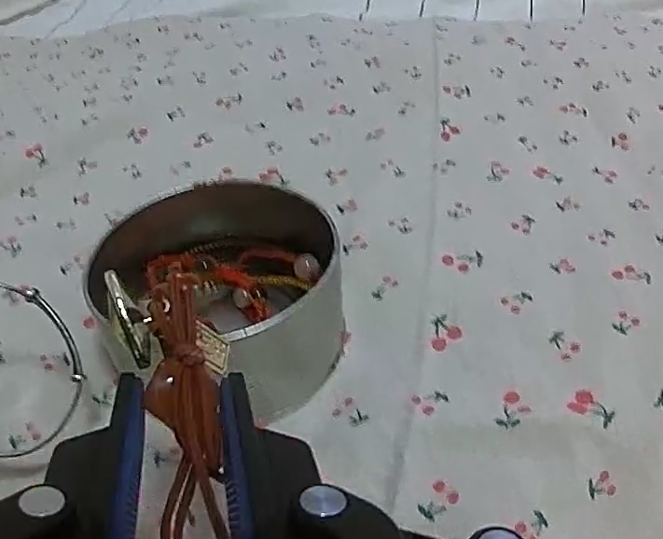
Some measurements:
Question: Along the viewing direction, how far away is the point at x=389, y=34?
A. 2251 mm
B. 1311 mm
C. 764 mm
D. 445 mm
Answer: D

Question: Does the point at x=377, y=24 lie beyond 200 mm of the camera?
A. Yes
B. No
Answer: A

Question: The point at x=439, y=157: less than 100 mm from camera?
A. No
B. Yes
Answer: A

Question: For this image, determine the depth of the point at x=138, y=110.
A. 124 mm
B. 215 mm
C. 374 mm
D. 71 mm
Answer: C

